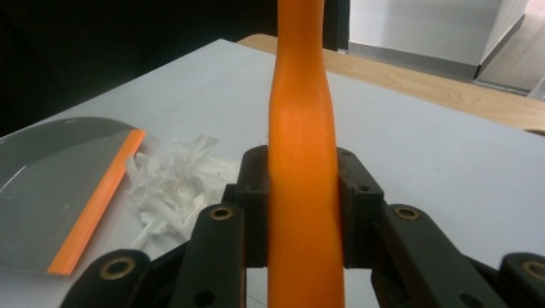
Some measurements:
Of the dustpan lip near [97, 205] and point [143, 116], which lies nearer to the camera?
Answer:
The dustpan lip near [97, 205] is nearer the lens.
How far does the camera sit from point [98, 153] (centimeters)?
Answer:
Estimated at 35.2 centimeters.
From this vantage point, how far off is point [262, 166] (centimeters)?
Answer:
Point [262, 166] sits about 9.3 centimeters away.
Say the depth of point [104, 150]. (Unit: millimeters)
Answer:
Maybe 351 millimeters.
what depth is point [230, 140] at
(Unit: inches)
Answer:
Approximately 13.2 inches.
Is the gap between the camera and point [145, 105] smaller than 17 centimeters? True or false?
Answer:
false
